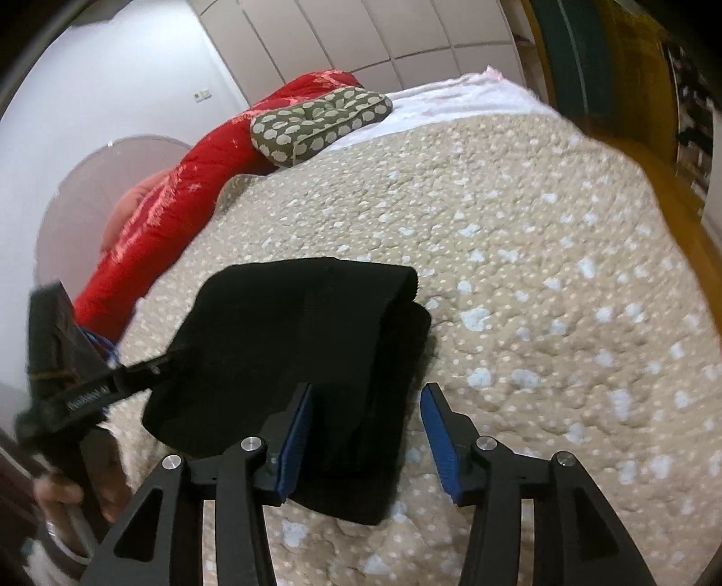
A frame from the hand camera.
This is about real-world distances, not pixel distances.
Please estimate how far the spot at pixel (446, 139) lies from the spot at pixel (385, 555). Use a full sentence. The spot at pixel (385, 555) lies at a distance from the spot at pixel (446, 139) of about 504 millimetres.
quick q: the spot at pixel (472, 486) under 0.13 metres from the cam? yes
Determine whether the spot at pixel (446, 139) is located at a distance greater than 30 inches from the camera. no
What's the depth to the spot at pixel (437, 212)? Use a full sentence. From the lens, the spot at pixel (437, 212) is about 252 millimetres away.
